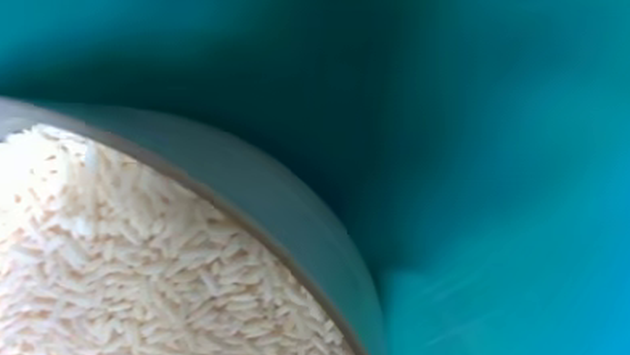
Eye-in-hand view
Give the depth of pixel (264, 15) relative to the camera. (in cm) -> That's 10.4 cm.
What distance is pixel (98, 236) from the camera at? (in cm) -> 11.1 cm.
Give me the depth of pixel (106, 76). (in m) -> Approximately 0.115 m.
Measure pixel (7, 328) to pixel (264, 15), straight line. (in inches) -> It comes to 3.5 in.
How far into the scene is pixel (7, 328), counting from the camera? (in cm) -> I'd estimate 12.3 cm.
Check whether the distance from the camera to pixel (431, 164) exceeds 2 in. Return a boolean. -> true
